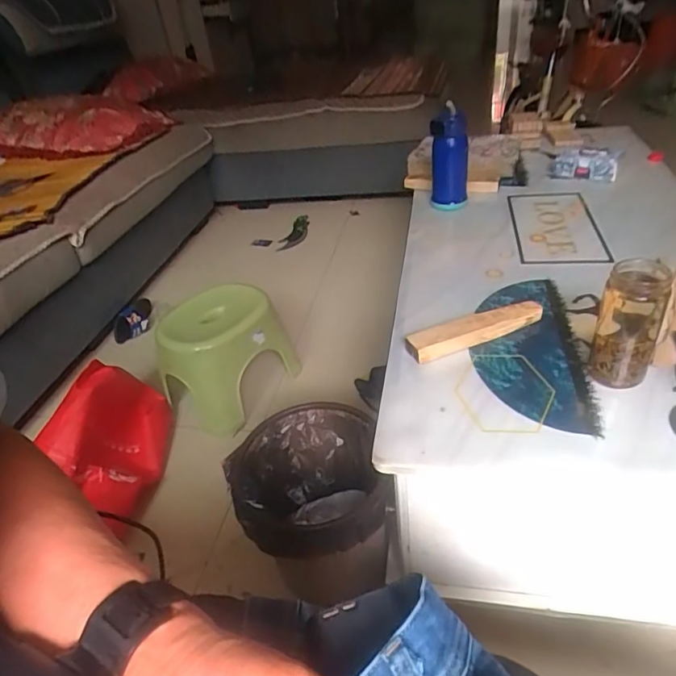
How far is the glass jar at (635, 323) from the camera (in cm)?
63.5
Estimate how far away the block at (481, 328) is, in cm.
76.1
